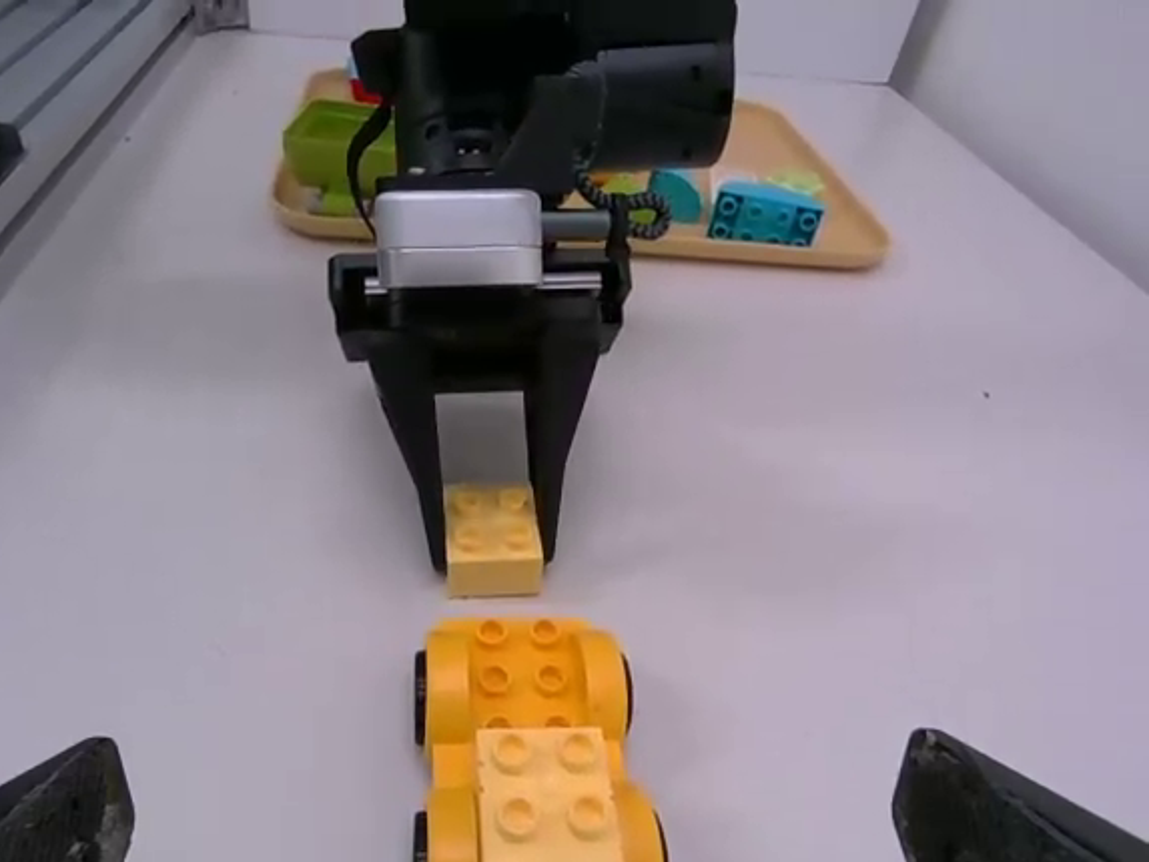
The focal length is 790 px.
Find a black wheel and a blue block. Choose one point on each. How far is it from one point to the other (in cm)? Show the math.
Black wheel: pixel (420, 820), depth ≈ 18.8 cm
Blue block: pixel (750, 211), depth ≈ 46.3 cm
Gap across the image ≈ 29.4 cm
Depth gap = 46.3 - 18.8 = 27.5 cm
Distance = √(gap across the image² + depth gap²) = √(29.4² + 27.5²) = 40.3 cm
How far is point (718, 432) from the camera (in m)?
0.351
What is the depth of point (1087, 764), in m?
0.247
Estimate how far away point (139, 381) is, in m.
0.336
